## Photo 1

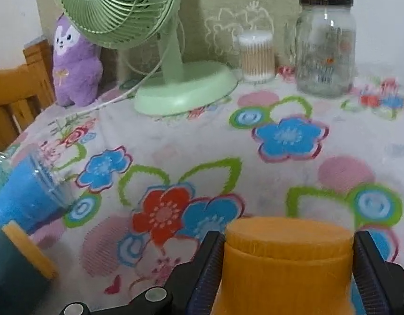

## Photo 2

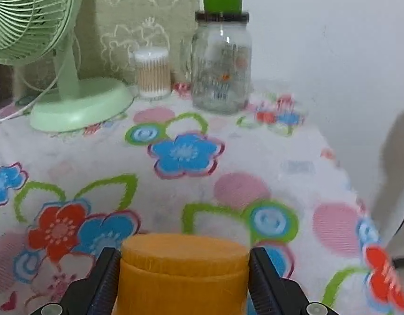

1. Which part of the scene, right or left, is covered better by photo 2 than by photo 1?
right
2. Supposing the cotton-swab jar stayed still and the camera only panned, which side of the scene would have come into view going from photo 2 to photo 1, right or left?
left
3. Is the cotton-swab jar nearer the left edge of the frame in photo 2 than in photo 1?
yes
